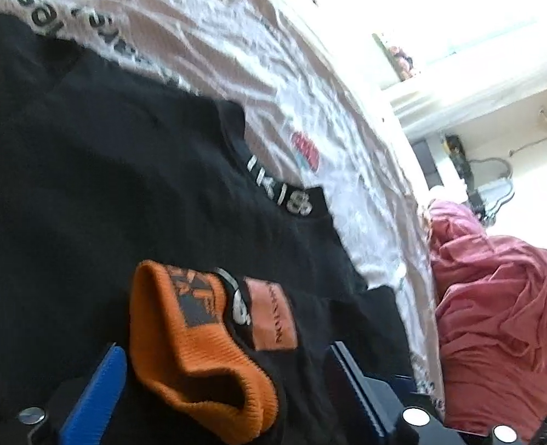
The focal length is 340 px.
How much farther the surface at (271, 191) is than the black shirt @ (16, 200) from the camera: 17.2 centimetres.
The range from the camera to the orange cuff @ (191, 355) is 12.0 centimetres.
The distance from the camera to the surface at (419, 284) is 63.5 centimetres.
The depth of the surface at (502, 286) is 63.3 centimetres.
